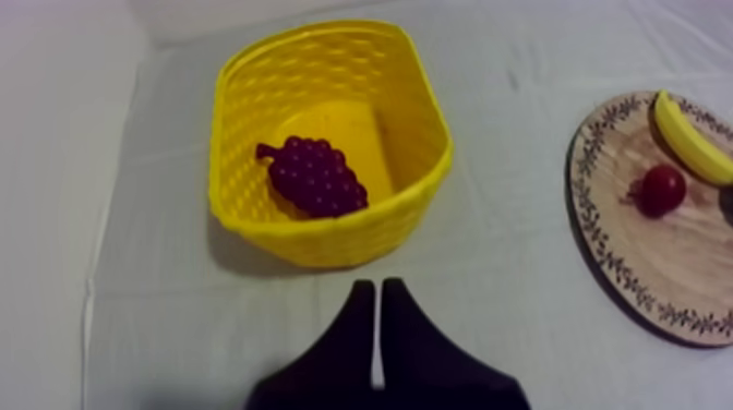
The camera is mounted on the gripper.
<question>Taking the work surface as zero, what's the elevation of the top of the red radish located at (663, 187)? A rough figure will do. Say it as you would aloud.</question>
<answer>Two inches.</answer>
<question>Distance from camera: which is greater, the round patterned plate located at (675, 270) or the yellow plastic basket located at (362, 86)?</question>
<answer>The yellow plastic basket.</answer>
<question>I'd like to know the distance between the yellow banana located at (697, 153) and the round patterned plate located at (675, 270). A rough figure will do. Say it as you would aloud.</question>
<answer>Six inches.</answer>
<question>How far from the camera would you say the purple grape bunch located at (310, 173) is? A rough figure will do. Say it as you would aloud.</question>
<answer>Fifteen inches.</answer>
